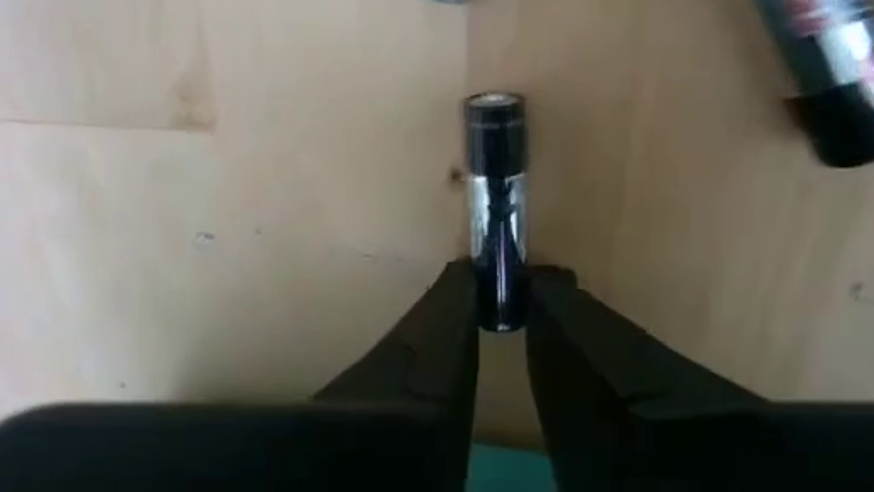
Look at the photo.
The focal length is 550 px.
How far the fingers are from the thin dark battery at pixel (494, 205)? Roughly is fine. Approx. 0.03 metres
